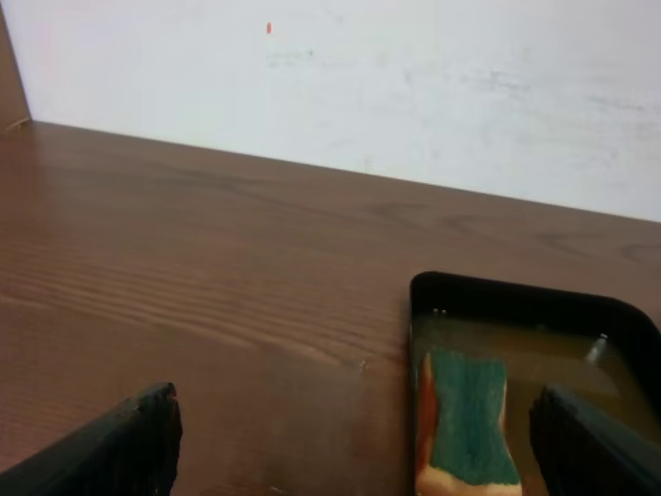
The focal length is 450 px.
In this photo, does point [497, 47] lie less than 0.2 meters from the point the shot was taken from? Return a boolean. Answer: false
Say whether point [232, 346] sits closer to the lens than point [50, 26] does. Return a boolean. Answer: true
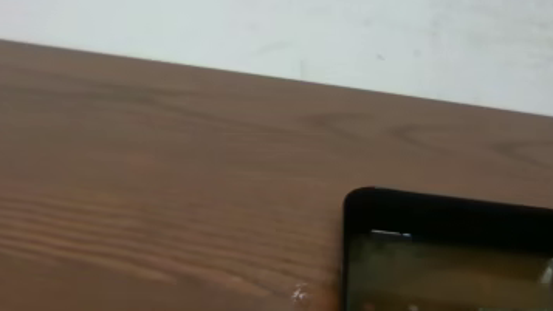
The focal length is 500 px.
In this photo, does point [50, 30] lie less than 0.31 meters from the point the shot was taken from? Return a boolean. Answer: false
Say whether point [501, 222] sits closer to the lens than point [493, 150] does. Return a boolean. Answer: true
